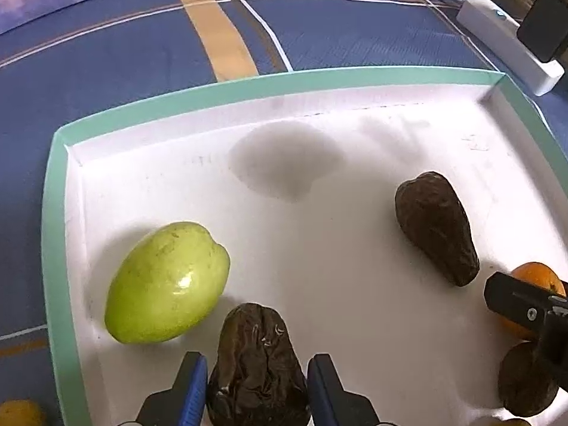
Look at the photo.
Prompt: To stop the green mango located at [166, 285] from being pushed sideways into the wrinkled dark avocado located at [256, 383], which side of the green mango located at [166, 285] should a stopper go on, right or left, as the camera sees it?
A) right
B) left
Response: A

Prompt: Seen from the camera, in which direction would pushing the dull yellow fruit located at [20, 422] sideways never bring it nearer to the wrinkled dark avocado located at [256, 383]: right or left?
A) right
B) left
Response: B

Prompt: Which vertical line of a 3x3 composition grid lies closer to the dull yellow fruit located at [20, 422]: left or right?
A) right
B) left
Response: B

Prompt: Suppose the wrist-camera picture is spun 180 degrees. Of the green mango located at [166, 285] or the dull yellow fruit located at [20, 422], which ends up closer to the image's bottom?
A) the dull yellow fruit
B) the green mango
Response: B

